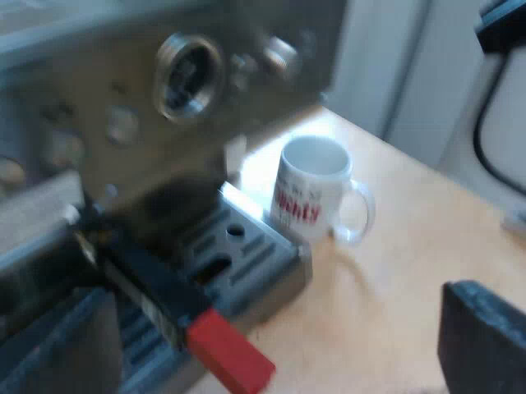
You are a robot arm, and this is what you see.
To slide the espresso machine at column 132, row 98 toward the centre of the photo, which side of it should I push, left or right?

left

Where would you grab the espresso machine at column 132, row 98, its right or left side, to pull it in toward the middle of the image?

right

